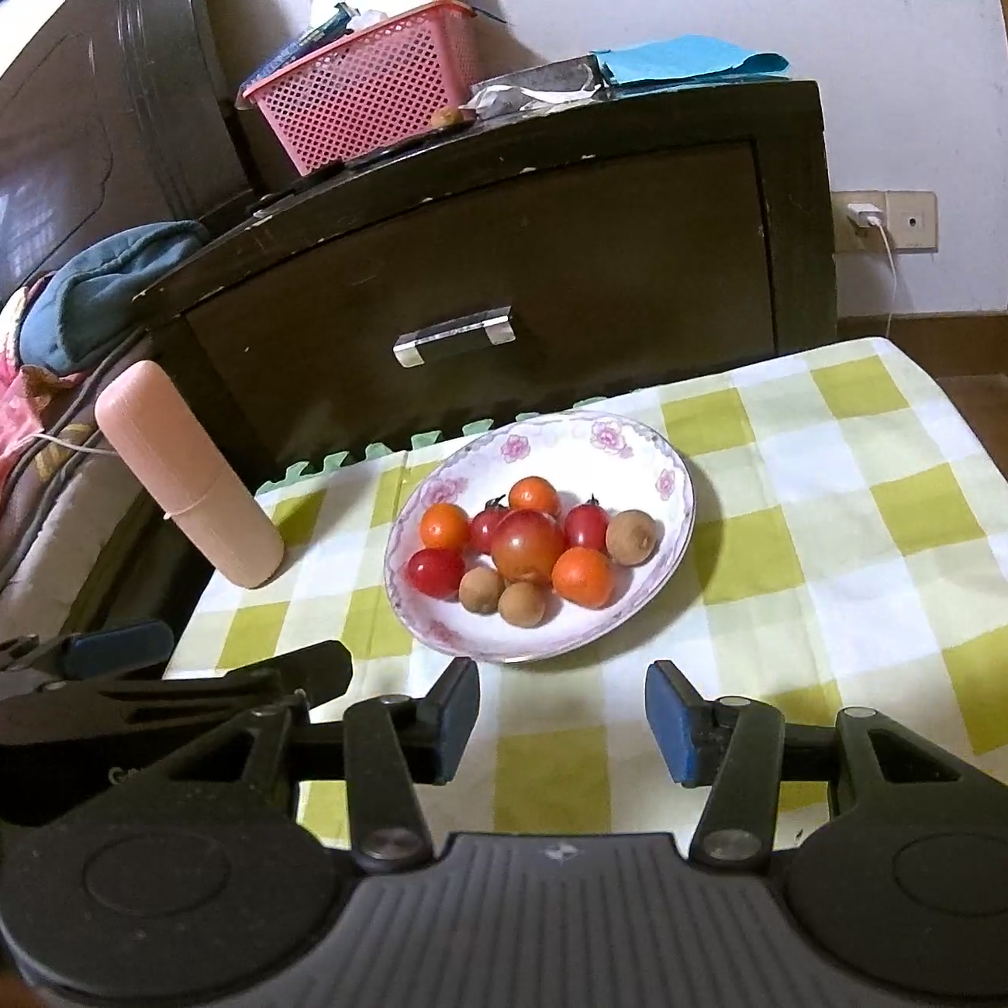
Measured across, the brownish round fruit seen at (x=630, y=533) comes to 2.6 centimeters.
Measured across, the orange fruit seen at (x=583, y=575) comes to 3.2 centimeters.
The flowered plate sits 35.5 centimeters from the camera.
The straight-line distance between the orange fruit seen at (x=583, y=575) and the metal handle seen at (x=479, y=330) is 19.6 centimeters.
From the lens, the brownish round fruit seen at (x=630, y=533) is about 29.5 centimeters away.
